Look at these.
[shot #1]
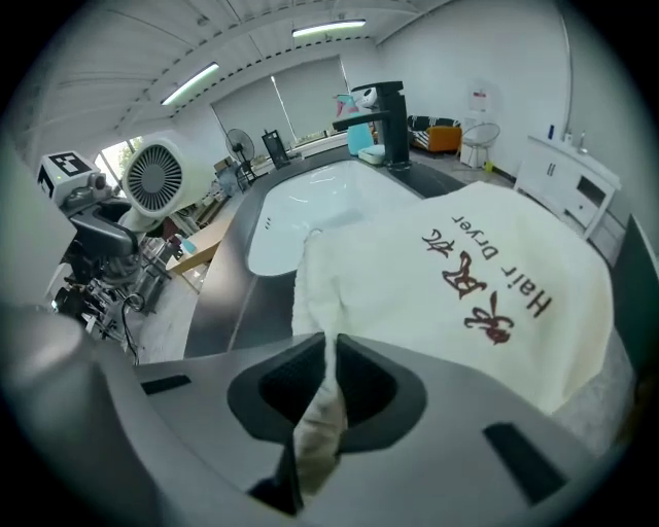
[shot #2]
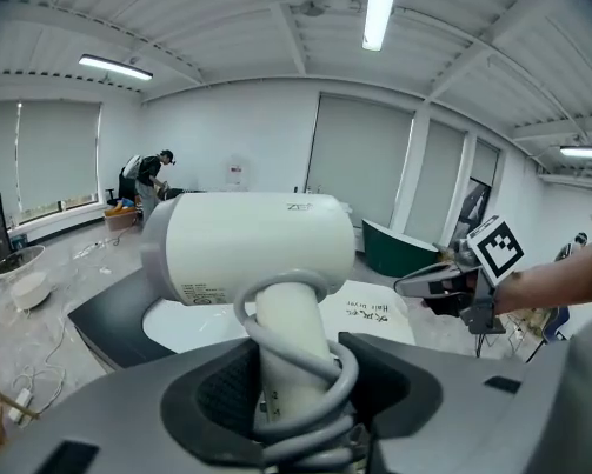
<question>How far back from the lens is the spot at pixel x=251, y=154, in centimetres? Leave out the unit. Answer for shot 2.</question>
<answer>280.3</answer>
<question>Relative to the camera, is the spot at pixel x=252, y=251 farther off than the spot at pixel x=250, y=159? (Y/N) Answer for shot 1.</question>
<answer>N</answer>
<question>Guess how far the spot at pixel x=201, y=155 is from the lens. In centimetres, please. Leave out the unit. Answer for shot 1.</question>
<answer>308.4</answer>
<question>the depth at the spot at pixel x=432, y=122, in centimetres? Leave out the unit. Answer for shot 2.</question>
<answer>215.9</answer>
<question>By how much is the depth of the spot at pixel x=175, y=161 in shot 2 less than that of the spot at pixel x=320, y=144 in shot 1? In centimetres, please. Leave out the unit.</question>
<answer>55.5</answer>
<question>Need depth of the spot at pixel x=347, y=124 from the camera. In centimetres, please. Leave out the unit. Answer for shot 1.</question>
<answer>24.2</answer>
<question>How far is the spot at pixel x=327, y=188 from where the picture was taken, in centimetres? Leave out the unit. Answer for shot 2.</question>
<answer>280.0</answer>
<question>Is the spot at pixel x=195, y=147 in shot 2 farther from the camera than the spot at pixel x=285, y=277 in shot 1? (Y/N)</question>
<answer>Y</answer>
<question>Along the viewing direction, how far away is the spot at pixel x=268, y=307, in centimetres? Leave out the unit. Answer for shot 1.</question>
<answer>14.9</answer>
